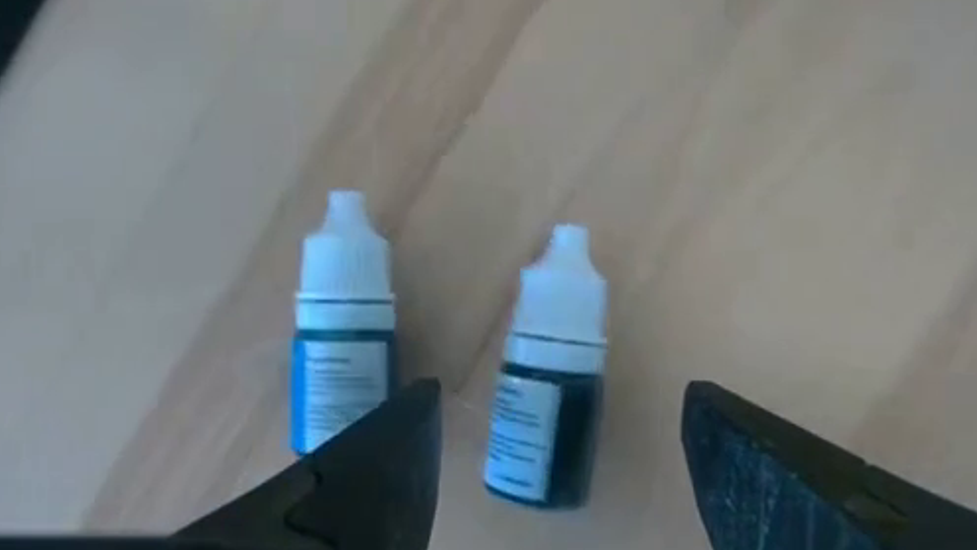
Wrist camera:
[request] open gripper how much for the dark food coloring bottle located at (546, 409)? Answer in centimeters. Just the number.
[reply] 1.6
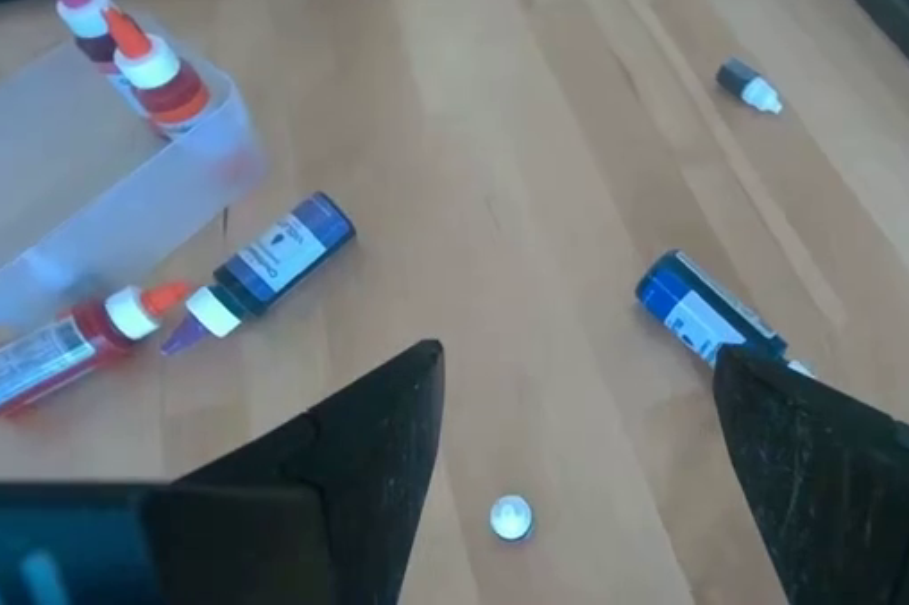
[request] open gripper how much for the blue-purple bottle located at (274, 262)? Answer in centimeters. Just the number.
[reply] 3.4
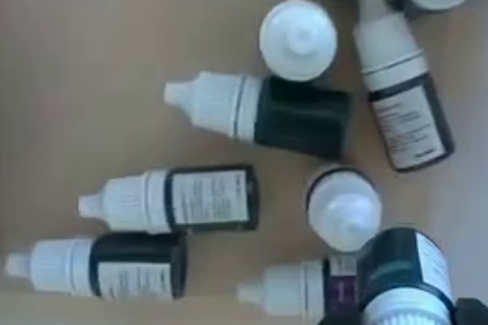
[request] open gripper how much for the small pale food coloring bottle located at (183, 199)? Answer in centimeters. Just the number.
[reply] 1.6
